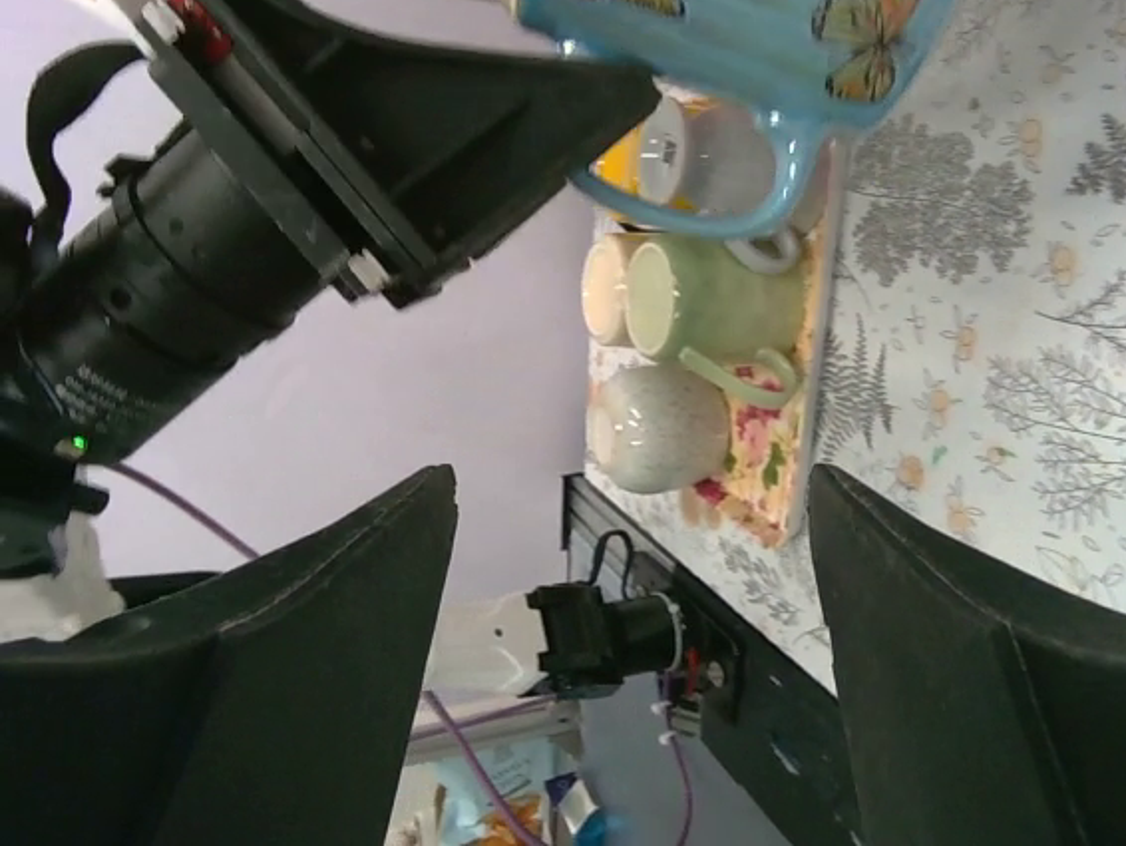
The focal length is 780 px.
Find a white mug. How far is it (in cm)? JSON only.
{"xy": [657, 419], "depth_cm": 54.5}
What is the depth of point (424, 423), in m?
0.86
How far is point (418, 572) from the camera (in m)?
0.12
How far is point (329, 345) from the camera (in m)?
0.81
